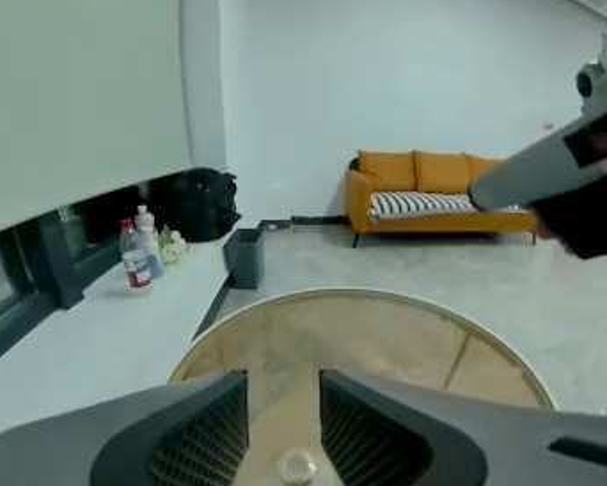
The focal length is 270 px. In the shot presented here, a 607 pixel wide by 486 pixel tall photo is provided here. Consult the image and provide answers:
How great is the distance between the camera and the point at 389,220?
1884 millimetres

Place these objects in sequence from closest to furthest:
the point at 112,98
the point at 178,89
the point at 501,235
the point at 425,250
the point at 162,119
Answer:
the point at 112,98, the point at 162,119, the point at 178,89, the point at 425,250, the point at 501,235

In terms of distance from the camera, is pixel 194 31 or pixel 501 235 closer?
pixel 194 31

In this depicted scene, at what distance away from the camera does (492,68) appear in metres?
2.041

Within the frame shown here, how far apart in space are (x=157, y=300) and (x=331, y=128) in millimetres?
2052

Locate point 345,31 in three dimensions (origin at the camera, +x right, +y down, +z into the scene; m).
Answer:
(0.372, -1.827, 1.962)

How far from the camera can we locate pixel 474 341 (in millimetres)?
477

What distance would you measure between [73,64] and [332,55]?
6.819 ft

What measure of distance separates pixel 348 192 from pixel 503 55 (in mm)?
2132

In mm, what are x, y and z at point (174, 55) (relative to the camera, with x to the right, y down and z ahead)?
(-622, -926, 1085)

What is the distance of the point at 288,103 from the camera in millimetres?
2168

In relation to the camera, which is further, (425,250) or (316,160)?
(316,160)

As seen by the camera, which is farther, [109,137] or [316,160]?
[316,160]

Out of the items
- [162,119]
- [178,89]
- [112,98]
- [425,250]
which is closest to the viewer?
[112,98]

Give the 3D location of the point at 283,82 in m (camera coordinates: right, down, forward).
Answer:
(-0.166, -1.378, 2.102)

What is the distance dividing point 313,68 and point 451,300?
6.808 feet

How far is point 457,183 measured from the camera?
213.5 centimetres

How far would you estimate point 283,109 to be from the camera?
218.3cm

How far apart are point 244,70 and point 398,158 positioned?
1430mm

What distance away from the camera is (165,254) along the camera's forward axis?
0.884 metres

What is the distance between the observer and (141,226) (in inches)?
34.93

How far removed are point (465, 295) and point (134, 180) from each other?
68.03 inches

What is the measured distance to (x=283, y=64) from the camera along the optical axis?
2049mm
